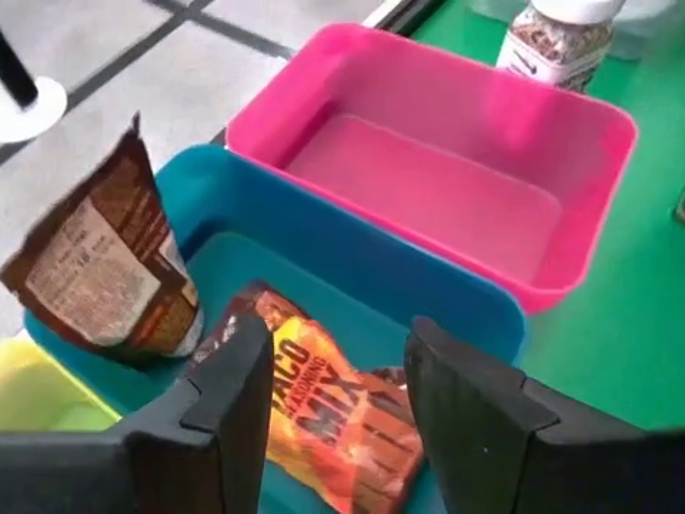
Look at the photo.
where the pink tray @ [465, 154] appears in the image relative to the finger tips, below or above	above
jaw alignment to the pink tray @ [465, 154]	right 10.5 cm, up 1.7 cm
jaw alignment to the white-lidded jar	right 12.6 cm, up 8.6 cm
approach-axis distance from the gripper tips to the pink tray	22.1 cm
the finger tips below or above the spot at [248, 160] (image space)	below
